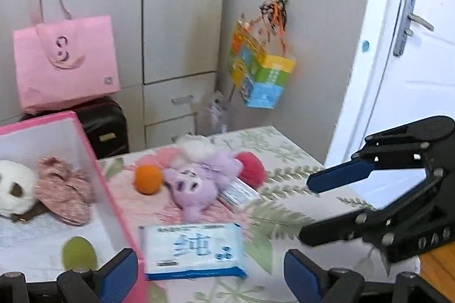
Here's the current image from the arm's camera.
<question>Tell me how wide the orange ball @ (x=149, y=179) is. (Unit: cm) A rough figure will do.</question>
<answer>Roughly 4 cm</answer>
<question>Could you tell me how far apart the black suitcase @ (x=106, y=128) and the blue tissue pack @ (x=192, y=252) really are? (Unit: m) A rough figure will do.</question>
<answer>Roughly 0.67 m</answer>
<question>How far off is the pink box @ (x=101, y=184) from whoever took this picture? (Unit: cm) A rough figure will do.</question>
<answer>Roughly 31 cm</answer>
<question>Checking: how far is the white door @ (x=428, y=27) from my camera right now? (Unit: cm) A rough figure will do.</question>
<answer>Roughly 68 cm</answer>
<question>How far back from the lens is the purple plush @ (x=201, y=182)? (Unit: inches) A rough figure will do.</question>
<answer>Roughly 17 in</answer>
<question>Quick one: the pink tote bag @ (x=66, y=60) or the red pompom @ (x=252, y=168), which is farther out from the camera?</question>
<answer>The pink tote bag</answer>
